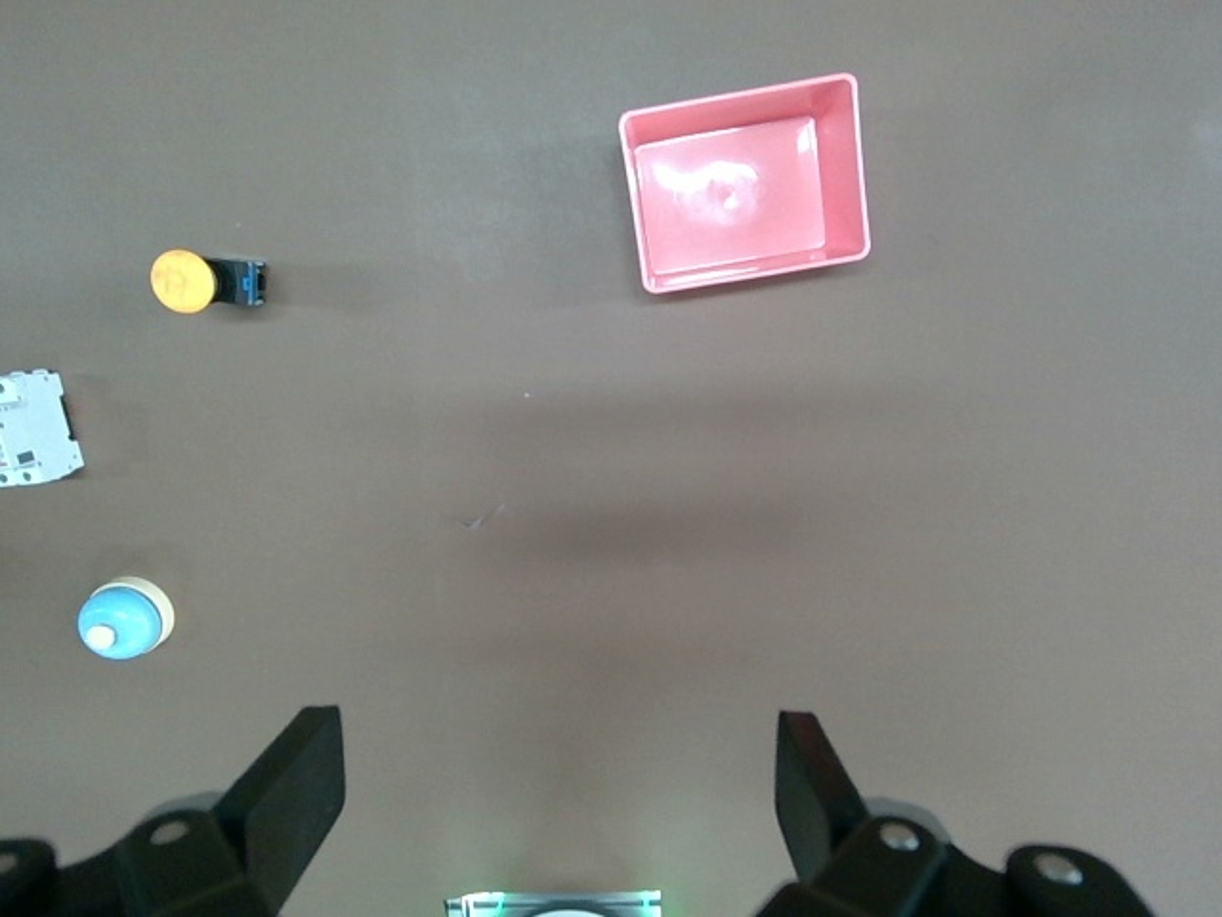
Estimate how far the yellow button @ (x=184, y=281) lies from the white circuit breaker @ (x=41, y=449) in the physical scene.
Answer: 19.5 cm
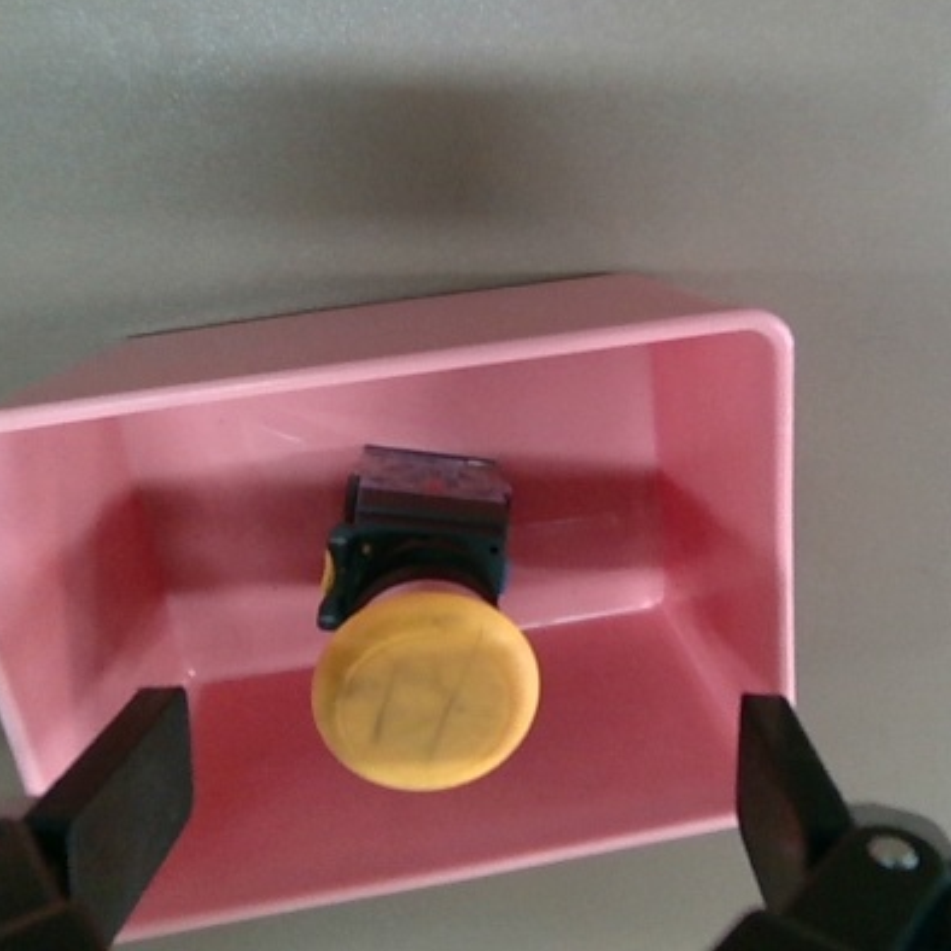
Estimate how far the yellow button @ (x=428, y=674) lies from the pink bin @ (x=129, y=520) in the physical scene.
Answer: 9.7 cm
